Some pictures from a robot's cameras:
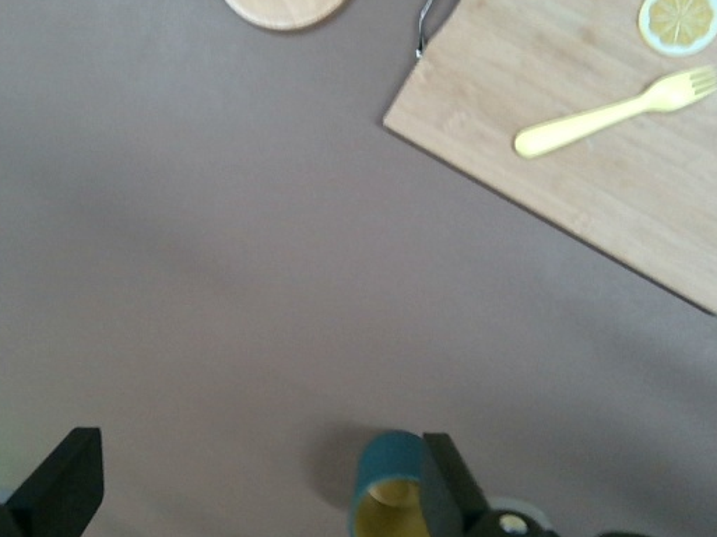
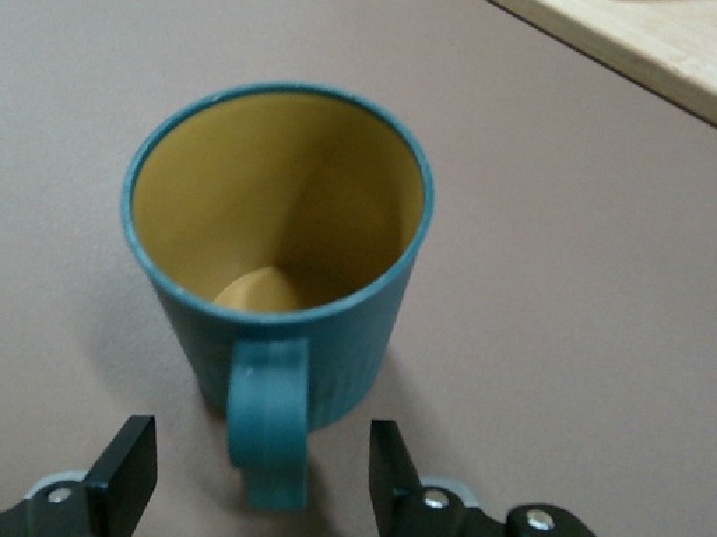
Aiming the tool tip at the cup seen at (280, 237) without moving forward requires 0.1 inches to the right and 2.6 inches up.
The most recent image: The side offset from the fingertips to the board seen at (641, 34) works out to 8.4 inches to the right.
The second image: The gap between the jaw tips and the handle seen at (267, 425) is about 2.3 inches.
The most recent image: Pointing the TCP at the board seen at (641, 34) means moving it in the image up.
